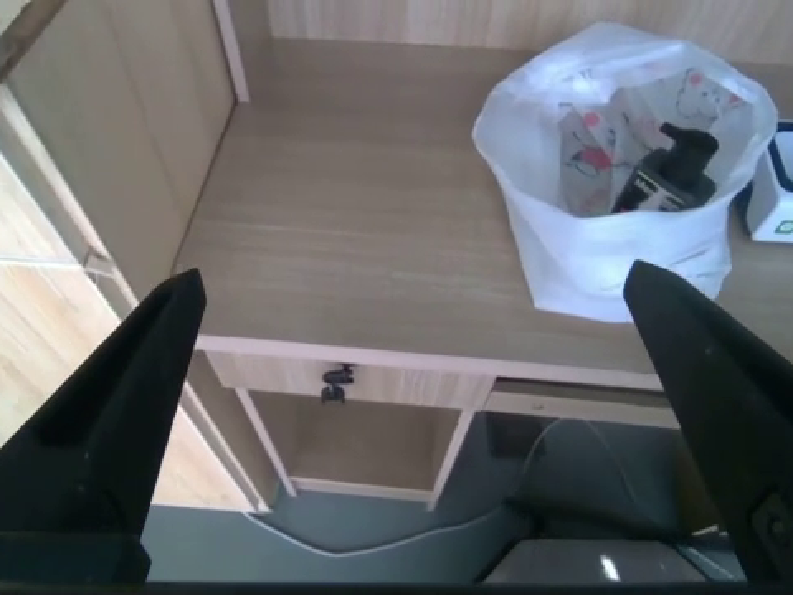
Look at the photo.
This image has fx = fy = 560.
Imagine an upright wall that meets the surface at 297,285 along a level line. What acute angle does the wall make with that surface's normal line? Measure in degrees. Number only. 0
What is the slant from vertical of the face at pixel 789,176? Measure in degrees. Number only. 84
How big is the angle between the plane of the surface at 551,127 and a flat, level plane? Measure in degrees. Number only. 26
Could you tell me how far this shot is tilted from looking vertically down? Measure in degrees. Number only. 35
